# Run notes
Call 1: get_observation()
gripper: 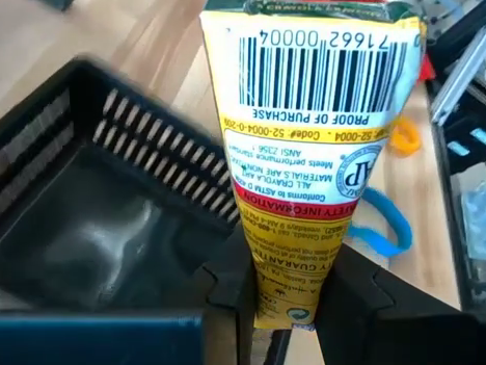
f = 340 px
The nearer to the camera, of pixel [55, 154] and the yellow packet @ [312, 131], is the yellow packet @ [312, 131].
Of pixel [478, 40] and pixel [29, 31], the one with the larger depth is pixel [478, 40].
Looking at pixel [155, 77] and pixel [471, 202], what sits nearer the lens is pixel [155, 77].
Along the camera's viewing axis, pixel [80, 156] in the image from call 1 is 0.200 m out.
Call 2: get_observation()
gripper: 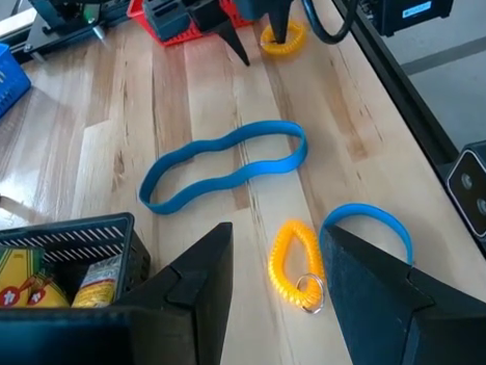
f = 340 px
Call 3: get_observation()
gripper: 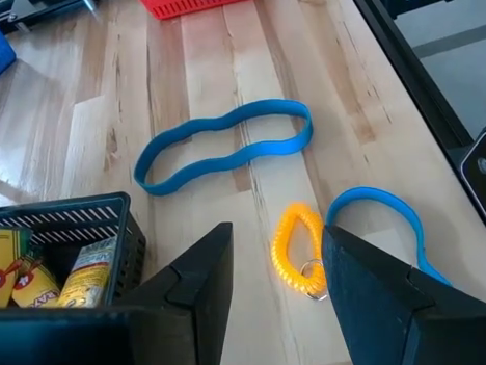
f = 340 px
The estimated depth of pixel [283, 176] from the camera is 0.259 m.
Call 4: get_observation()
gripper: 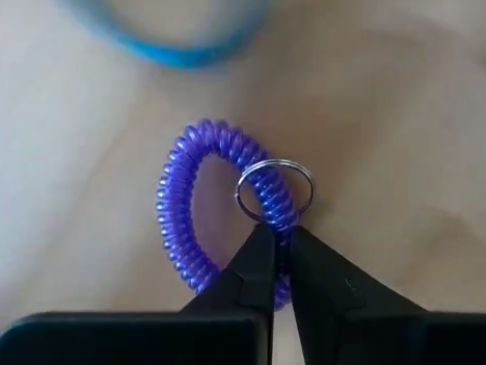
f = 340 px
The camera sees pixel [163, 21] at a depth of 0.098 m.
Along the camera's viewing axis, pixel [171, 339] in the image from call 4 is 0.035 m out.
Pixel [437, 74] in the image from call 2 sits 1.274 m from the camera.
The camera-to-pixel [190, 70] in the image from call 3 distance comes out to 0.350 m.
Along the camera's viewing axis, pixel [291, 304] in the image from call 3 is 0.211 m out.
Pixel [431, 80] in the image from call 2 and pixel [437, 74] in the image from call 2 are 0.038 m apart.
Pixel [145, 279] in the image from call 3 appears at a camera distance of 0.245 m.
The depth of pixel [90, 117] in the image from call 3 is 0.354 m.
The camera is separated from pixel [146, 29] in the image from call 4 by 0.098 m.
